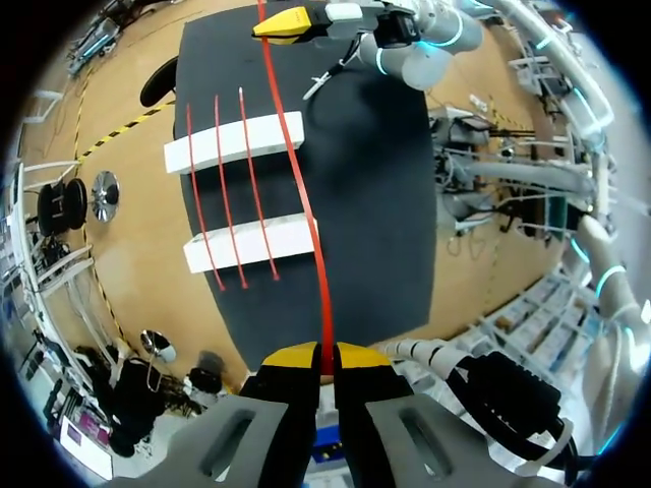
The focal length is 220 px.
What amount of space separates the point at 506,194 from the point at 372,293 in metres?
2.000

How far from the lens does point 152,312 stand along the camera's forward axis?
1204 mm

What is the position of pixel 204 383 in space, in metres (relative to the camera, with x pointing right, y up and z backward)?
(-0.990, -1.047, -1.248)

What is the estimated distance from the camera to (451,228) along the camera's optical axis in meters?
1.293

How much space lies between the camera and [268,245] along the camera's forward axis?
1.330 feet

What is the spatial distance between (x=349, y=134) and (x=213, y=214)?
0.386 m

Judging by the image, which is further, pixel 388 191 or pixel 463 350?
pixel 463 350

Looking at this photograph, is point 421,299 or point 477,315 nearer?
point 421,299

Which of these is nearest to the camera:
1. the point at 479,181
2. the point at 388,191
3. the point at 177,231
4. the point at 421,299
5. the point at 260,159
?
the point at 260,159

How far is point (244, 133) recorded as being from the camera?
1.080 feet

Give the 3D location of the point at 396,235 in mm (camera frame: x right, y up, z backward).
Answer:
(189, 46, -600)

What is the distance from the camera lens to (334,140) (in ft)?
1.570

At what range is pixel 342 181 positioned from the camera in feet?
1.694

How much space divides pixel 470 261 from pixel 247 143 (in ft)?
7.056

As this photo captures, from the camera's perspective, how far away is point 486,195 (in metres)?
1.177

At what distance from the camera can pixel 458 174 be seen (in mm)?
1191

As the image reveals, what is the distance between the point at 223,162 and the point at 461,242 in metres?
1.929

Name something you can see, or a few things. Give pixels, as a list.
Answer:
- thin red tape [305,202]
